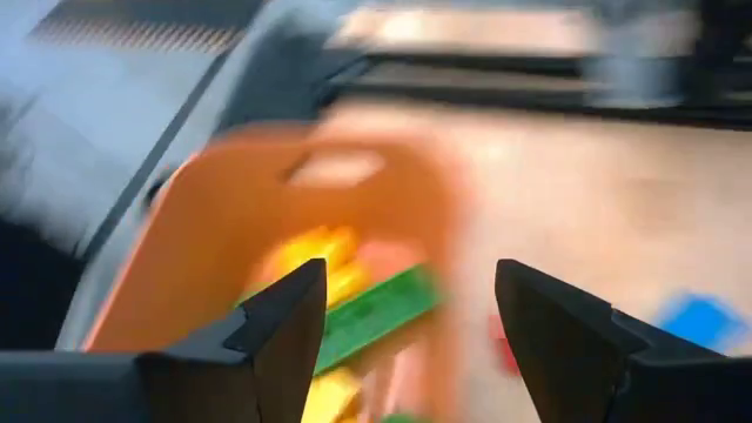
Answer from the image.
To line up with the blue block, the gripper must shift right.
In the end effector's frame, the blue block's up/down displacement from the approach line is 3.6 inches down.
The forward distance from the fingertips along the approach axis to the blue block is 4.3 inches.
